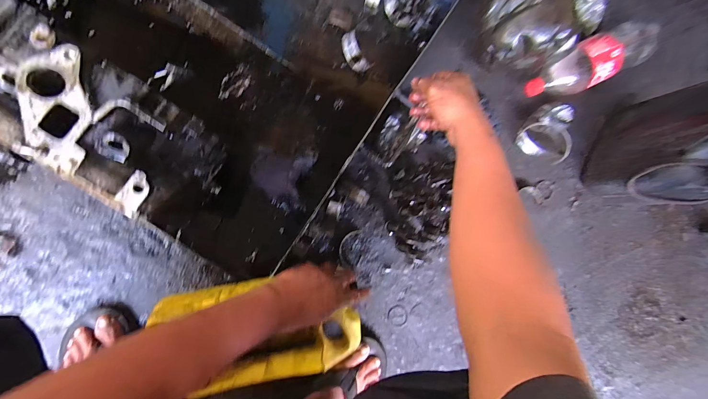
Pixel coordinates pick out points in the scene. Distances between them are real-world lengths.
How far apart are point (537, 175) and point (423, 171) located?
0.893 feet

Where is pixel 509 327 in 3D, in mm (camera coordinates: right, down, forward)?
(122, 100, 239)

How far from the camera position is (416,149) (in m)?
0.605

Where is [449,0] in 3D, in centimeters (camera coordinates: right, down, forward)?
(18.8, -39.1, 60.4)

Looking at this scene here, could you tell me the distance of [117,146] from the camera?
0.313 meters

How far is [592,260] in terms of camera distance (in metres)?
0.664

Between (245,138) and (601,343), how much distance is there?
33.31 inches

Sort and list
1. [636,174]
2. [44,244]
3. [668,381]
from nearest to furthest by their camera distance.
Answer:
[44,244], [636,174], [668,381]

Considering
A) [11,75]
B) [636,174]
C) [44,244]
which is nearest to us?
[11,75]

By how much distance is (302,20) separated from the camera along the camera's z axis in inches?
22.63

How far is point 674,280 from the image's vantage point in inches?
27.85

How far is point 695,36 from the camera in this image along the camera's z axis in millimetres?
715

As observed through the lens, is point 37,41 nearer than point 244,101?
Yes

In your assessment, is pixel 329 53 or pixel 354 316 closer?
pixel 354 316

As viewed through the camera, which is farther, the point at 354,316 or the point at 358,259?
the point at 358,259

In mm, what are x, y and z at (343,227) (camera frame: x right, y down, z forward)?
(-20, 54, 586)

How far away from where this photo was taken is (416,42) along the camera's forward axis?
610mm

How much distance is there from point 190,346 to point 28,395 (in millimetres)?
92

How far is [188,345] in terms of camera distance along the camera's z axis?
0.831ft

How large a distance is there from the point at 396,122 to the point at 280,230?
0.952 feet

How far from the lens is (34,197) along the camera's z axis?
1.645 ft

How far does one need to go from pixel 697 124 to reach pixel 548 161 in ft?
0.688

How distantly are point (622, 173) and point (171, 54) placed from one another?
84.3 centimetres
